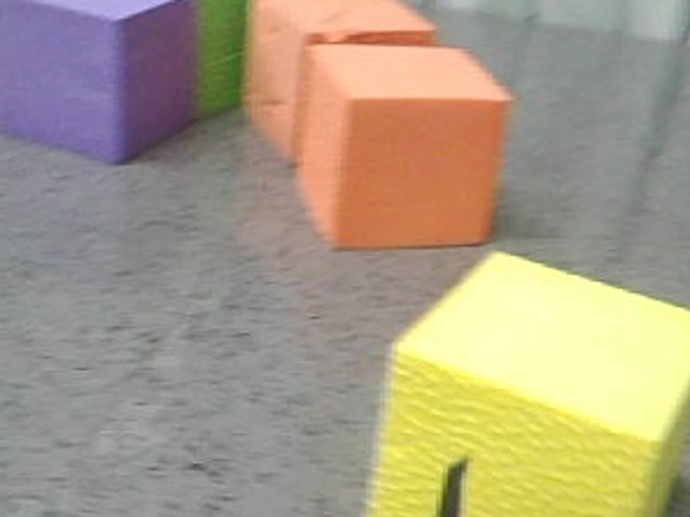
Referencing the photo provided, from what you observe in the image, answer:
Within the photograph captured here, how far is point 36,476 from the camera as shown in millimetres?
292

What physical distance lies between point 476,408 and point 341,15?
28.4cm

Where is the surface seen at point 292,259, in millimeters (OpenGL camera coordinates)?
(-19, 0, -415)

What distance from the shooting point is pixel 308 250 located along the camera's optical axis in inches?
16.62

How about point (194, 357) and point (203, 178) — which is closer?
point (194, 357)

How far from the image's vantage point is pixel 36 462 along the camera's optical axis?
0.976 ft

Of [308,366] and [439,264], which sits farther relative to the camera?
[439,264]

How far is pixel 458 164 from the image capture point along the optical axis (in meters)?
0.42

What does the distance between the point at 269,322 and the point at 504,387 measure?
14.7cm

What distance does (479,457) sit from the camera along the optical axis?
0.811ft

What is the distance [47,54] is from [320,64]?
0.12m

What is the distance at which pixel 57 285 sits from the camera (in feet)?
1.25

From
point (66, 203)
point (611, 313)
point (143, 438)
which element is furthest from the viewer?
point (66, 203)

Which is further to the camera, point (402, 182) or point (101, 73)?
point (101, 73)

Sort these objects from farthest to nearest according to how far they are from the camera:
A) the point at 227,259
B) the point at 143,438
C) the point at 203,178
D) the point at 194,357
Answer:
the point at 203,178
the point at 227,259
the point at 194,357
the point at 143,438

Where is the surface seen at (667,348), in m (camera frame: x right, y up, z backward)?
(0.074, -0.021, -0.260)

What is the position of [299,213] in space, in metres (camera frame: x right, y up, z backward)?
(-0.018, 0.018, -0.450)

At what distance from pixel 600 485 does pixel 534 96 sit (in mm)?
405

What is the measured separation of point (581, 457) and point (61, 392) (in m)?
0.16

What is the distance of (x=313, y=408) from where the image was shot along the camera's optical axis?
330mm

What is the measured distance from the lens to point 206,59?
525 mm

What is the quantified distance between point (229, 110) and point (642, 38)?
321mm

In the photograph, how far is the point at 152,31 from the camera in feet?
1.55
